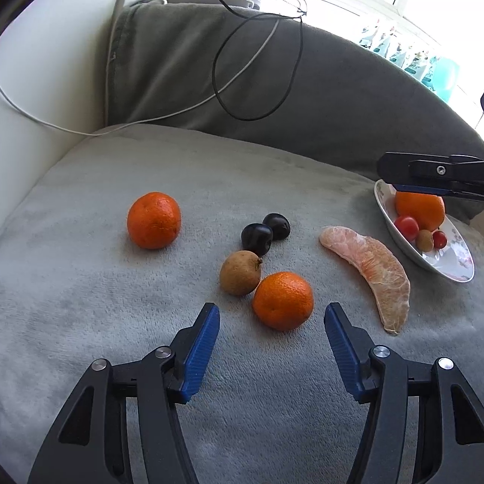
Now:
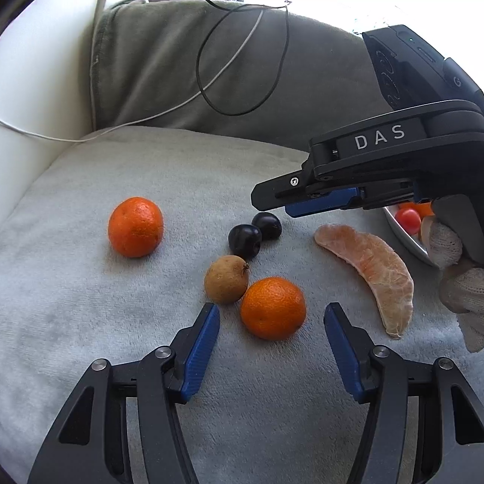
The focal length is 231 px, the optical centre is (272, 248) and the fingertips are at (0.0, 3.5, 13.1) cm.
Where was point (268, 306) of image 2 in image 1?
[281, 296]
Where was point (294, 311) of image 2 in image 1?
[303, 302]
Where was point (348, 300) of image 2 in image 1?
[349, 297]
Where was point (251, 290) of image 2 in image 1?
[264, 282]
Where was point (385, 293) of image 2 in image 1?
[383, 292]
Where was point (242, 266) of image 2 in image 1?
[256, 261]
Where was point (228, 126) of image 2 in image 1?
[238, 130]
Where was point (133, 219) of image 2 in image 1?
[155, 212]
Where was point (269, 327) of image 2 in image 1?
[280, 316]
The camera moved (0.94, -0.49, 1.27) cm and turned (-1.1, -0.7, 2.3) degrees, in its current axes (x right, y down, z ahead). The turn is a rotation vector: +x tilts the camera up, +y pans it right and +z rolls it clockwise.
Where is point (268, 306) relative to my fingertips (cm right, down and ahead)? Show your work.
In image 1: (281, 296)
Lens distortion: small
Without the rotation = (281, 296) rotated by (1.1, 0.7, -2.3) degrees = (286, 291)
Parallax in x = 286 - 268 = 18 px
Pixels from centre = 286 - 272 = 14 px
Depth = (focal length × move right - pixels from centre × move ahead) / parallax = (231 × 0.94 - 14 × 1.27) / 18 = (217.14 - 17.78) / 18 = 199.36 / 18 = 11.1 cm
Right of the camera = (x - centre x) × depth / focal length = (268 - 272) × 11.1 / 231 = -0.2 cm
Down from the camera = (y - centre y) × depth / focal length = (306 - 248) × 11.1 / 231 = 2.8 cm
Offset = (right, down, depth) - fingertips = (-0.2, 2.8, 11.1) - (0.0, 3.5, 13.1) = (-0.2, -0.7, -2.0) cm
Is that point where the fingertips would close? maybe
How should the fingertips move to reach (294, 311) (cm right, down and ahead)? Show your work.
In image 1: (303, 302)
Lens distortion: small
Without the rotation = (303, 302) rotated by (1.1, 0.7, -2.3) degrees = (308, 296)
Parallax in y = 296 - 311 = -15 px
Pixels from centre = 296 - 248 = 48 px
Depth = (focal length × move down - pixels from centre × move ahead) / parallax = (231 × (-0.49) - 48 × 1.27) / (-15) = (-113.19 - 60.96) / (-15) = -174.15 / (-15) = 11.6 cm
Right of the camera = (x - centre x) × depth / focal length = (294 - 272) × 11.6 / 231 = 1.1 cm
Down from the camera = (y - centre y) × depth / focal length = (311 - 248) × 11.6 / 231 = 3.2 cm
Offset = (right, down, depth) - fingertips = (1.1, 3.2, 11.6) - (0.0, 3.5, 13.1) = (1.1, -0.3, -1.5) cm
Is that point where the fingertips would close? yes
